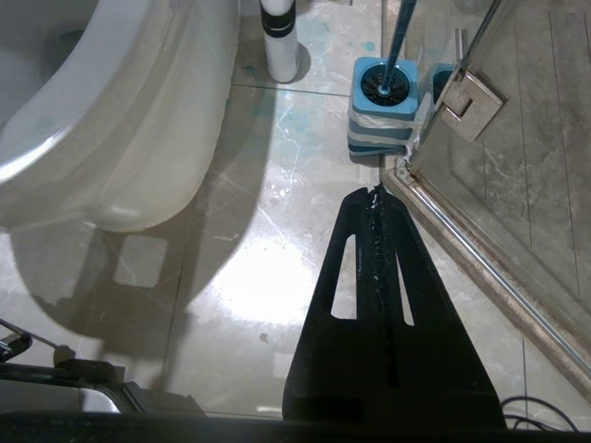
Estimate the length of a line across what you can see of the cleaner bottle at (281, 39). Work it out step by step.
Physical size ≈ 5.7 cm
Opposite edges: (265, 41), (297, 39)
Size in the image = √((297 - 265)² + (41 - 39)²) = 32 px
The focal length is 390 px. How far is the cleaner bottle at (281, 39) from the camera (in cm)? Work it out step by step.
Depth = focal length · physical size / size in the image = 390 · 5.7 / 32 = 69.5 cm
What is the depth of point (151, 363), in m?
0.629
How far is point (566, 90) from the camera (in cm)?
37.0
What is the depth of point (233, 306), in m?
0.666
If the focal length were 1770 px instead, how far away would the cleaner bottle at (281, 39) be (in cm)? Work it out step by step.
Depth = focal length · physical size / size in the image = 1770 · 5.7 / 32 = 315.3 cm
